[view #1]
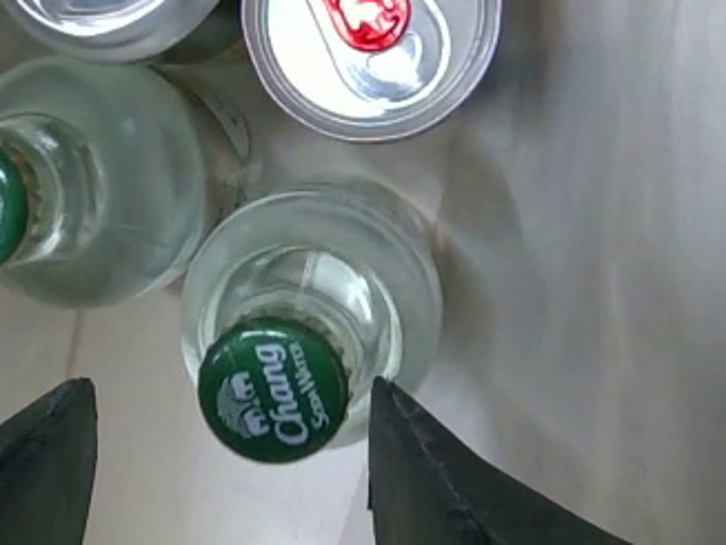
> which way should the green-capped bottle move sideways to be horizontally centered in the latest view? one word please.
right
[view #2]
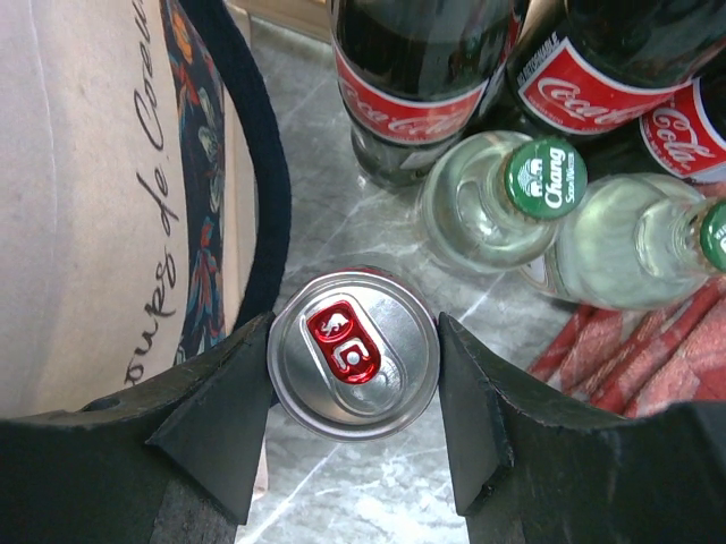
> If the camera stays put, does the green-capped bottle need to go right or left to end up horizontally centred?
left
